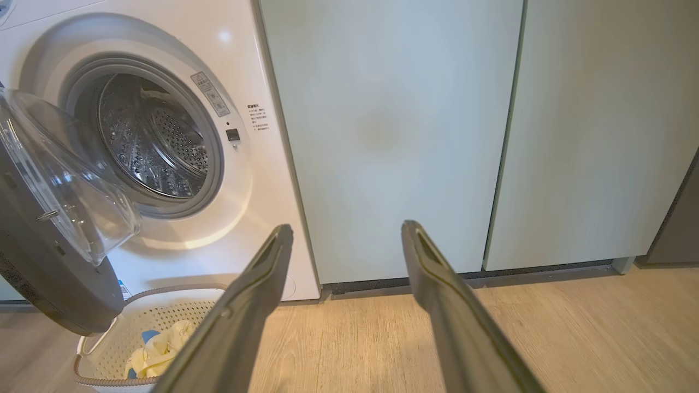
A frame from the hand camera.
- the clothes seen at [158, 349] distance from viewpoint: 52.0 cm
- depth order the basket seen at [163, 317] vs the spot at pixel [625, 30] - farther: the basket seen at [163, 317]
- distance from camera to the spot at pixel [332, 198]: 57.6 cm
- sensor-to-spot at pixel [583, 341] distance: 56.4 cm
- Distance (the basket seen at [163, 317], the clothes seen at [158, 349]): 16.4 cm
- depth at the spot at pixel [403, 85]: 46.8 cm
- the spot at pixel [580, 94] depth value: 46.8 cm
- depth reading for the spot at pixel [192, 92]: 49.4 cm
